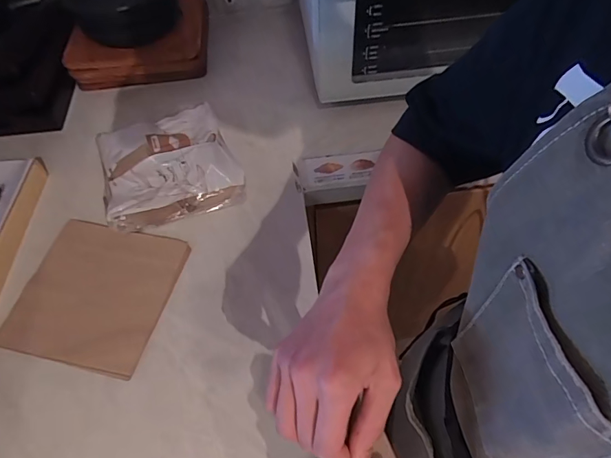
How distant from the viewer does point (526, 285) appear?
25.0 centimetres

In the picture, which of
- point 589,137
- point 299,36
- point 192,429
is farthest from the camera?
point 299,36

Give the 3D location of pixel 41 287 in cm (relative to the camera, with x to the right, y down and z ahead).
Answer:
(-38.1, 8.4, 59.8)

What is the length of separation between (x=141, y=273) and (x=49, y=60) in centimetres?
47.7

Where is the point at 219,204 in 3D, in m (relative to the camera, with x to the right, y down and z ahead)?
(-0.136, -0.039, 0.662)

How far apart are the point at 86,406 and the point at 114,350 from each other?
0.071 meters

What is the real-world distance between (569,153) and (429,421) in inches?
11.69

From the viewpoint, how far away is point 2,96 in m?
0.721

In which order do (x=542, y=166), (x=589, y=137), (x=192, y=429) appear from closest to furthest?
(x=589, y=137)
(x=542, y=166)
(x=192, y=429)

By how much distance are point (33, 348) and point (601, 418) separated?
0.608 meters

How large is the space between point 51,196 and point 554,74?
718mm

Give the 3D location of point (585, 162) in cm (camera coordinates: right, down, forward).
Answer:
(14.1, -3.3, 21.2)

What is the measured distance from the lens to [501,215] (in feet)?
0.885

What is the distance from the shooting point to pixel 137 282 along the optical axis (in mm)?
595

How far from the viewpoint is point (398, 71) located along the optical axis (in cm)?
74.4

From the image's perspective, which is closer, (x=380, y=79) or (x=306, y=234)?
(x=306, y=234)

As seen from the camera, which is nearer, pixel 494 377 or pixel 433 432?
pixel 494 377

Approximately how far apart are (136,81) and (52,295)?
46.6 cm

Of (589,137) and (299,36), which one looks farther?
(299,36)

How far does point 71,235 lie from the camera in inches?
25.57

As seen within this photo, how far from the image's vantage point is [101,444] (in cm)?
48.8

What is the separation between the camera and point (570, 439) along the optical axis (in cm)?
22.1

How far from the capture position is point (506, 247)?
26.8 cm
